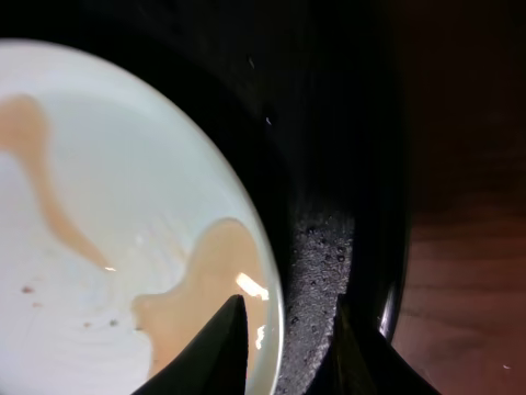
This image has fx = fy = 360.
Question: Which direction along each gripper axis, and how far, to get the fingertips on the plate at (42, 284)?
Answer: left: 111 mm / down: 31 mm / forward: 56 mm

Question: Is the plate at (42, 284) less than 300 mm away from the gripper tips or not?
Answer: yes

